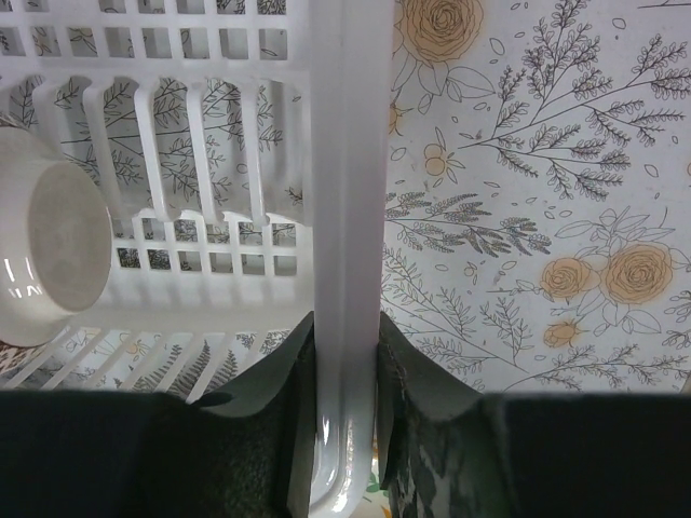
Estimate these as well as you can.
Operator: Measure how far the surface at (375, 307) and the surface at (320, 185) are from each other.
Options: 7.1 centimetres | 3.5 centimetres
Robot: 3.5 centimetres
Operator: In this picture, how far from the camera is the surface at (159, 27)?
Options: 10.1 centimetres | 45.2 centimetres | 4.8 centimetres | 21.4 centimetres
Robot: 21.4 centimetres
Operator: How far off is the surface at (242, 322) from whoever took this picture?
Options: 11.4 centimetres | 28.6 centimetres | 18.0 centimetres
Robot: 28.6 centimetres
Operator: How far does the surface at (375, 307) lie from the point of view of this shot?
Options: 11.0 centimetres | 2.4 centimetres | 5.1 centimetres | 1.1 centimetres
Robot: 11.0 centimetres
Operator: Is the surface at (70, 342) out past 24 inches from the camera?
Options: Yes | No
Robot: No
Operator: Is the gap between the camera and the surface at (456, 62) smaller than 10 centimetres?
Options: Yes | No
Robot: No
